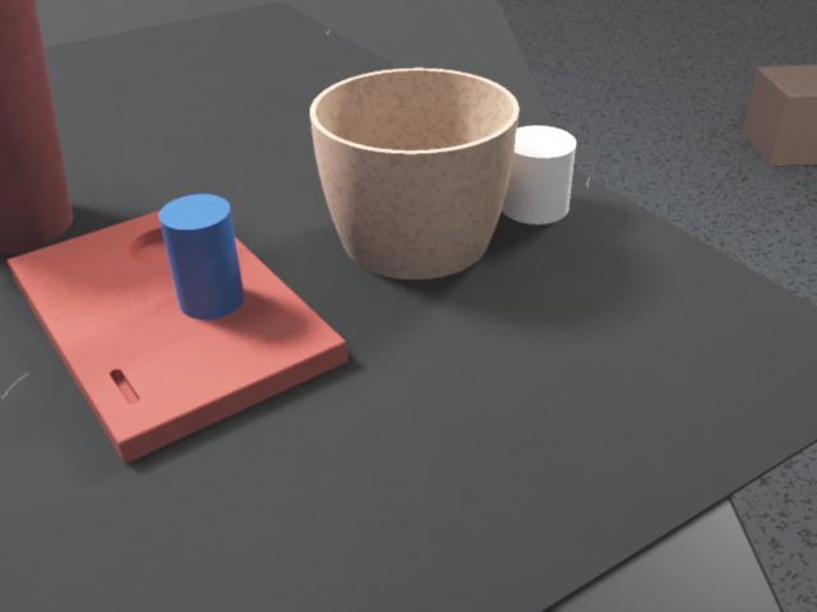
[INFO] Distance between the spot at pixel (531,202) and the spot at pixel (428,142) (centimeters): 5.4
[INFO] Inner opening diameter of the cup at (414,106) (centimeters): 7.7
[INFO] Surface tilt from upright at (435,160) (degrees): 1
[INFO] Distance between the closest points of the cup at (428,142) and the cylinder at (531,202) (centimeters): 0.6
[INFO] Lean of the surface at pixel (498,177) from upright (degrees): 6
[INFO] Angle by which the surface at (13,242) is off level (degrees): 84
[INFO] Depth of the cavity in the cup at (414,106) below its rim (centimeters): 5.4
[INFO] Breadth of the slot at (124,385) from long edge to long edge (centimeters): 0.4
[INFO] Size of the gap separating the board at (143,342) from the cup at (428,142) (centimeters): 3.3
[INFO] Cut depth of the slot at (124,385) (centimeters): 0.4
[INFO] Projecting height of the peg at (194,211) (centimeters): 3.8
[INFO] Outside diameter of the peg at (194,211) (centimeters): 2.4
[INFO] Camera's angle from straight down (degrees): 53
